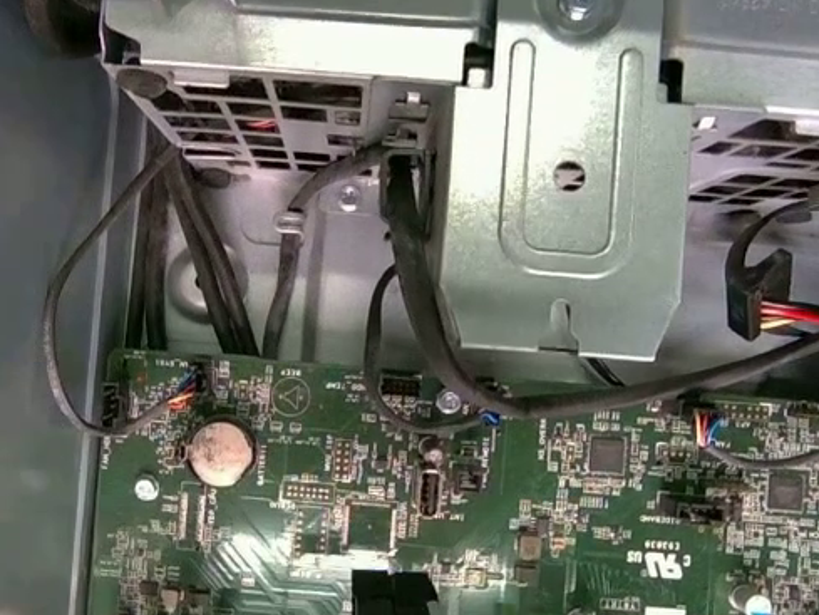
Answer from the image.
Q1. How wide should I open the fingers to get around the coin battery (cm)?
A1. 2.2

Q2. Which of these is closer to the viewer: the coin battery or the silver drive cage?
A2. silver drive cage

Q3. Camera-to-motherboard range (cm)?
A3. 21.2

